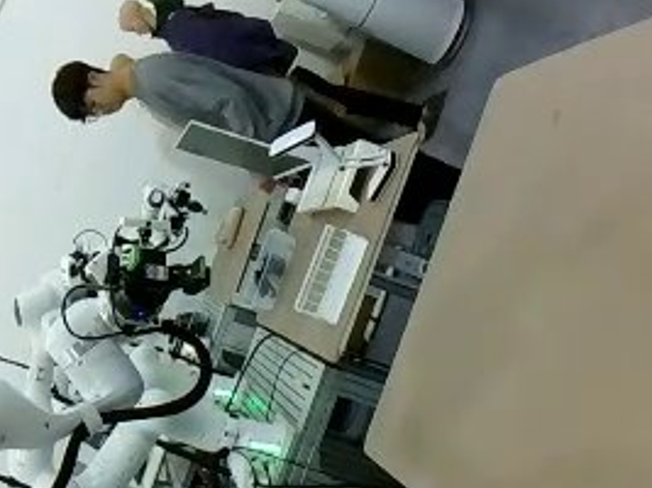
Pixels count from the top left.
Q1. the spot at [282, 315] vs the spot at [6, 74], which is further away
1) the spot at [6, 74] 2) the spot at [282, 315]
A1. 1) the spot at [6, 74]

Q2. Distance of the spot at [650, 172] from the lens?
1) 368 centimetres 2) 81 centimetres 3) 38 centimetres 4) 173 centimetres
A2. 2) 81 centimetres

Q3. Compute the depth of the spot at [40, 98] in camera coordinates.
1) 395 centimetres 2) 1433 centimetres 3) 607 centimetres 4) 933 centimetres
A3. 1) 395 centimetres

